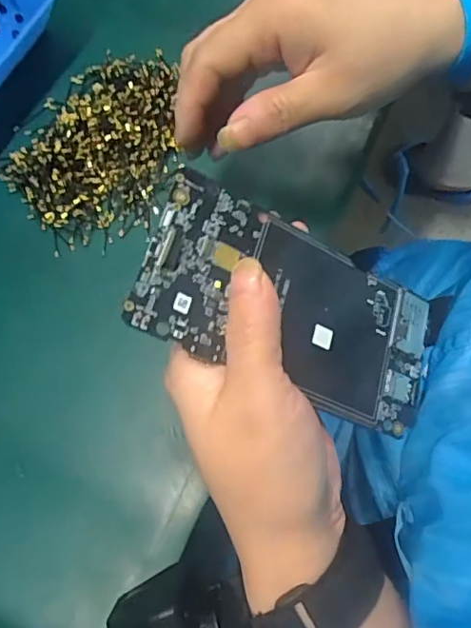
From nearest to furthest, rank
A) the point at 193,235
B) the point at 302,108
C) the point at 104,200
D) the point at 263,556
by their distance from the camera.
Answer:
the point at 263,556
the point at 193,235
the point at 302,108
the point at 104,200

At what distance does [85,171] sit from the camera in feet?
1.074

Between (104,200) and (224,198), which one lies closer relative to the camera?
(224,198)

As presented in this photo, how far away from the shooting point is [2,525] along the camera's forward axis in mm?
282

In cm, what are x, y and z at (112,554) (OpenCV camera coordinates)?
(-5.8, 11.9, 27.0)

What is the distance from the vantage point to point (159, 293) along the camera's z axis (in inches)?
7.62

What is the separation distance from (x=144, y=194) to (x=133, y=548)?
0.629 ft

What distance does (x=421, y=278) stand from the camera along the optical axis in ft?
1.485

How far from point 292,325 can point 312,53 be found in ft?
0.363

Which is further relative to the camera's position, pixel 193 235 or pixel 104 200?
pixel 104 200

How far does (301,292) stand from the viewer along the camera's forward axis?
8.56 inches

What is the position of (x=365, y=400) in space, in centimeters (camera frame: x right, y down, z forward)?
(5.4, 3.6, 21.7)

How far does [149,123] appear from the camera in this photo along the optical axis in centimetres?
33.3

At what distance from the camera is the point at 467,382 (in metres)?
0.209

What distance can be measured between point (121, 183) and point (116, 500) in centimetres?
17.5

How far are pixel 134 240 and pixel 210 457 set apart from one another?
6.65 inches

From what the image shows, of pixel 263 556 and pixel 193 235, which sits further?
pixel 193 235

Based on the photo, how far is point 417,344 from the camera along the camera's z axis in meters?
0.233

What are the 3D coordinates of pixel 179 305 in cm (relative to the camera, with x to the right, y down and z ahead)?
(-1.8, -0.2, 19.5)

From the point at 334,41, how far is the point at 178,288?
0.118 m

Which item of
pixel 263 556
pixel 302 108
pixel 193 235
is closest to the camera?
pixel 263 556

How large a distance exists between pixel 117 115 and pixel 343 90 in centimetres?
15.3

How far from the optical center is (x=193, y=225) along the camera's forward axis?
0.676ft
